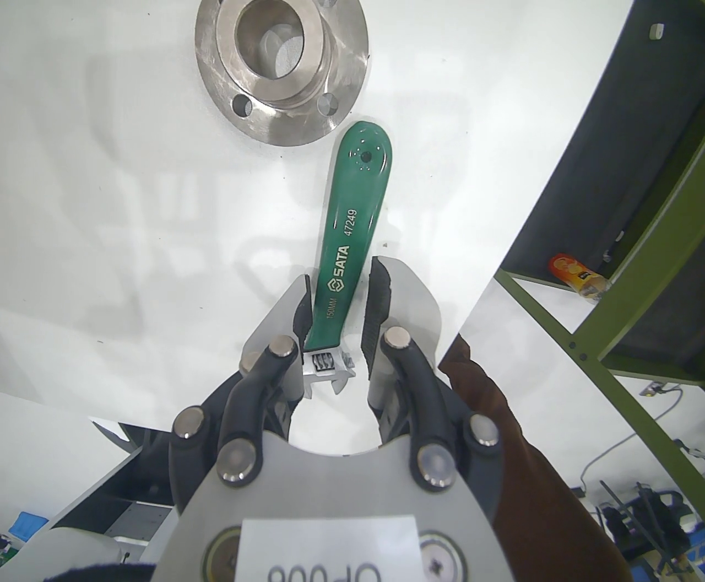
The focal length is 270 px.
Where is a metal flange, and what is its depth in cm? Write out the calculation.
Position in the image: (277, 57)
Opposite edges: (200, 73), (364, 73)
Size in pixels = 364 - 200 = 164 px
Real size ~ 5.5 cm
Distance = focal length * real size / size in pixels = 270 * 5.5 / 164 = 9.1 cm
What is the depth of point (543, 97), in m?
0.089
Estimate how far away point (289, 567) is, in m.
0.047
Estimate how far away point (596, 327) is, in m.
0.378
